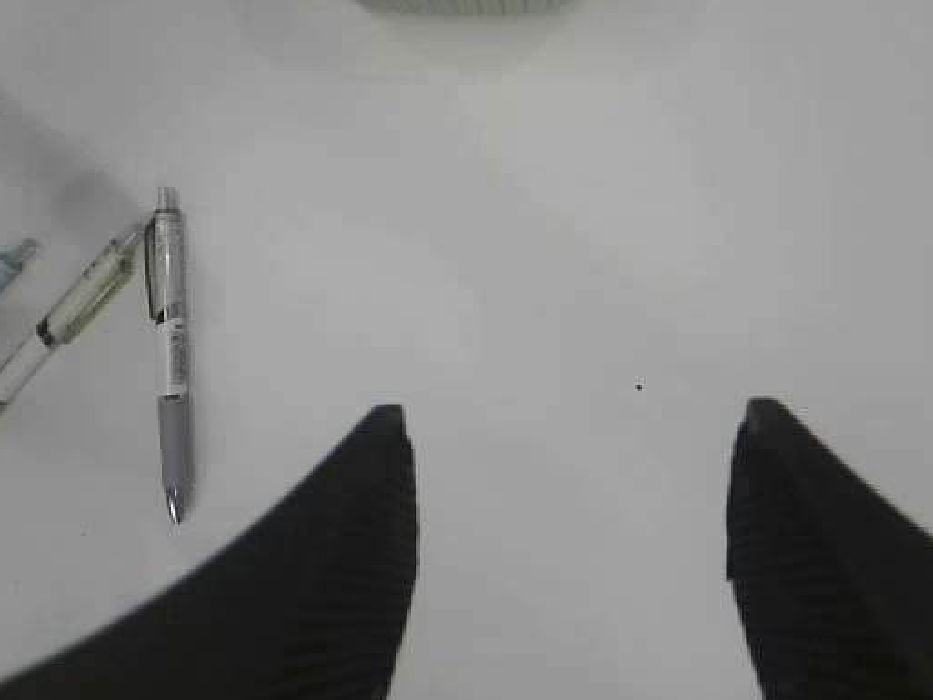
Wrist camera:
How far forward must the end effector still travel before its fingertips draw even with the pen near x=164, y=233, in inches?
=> 11.0
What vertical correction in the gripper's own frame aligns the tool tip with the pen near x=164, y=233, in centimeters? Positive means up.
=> -9.3
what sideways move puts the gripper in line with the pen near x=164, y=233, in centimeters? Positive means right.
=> -17.9
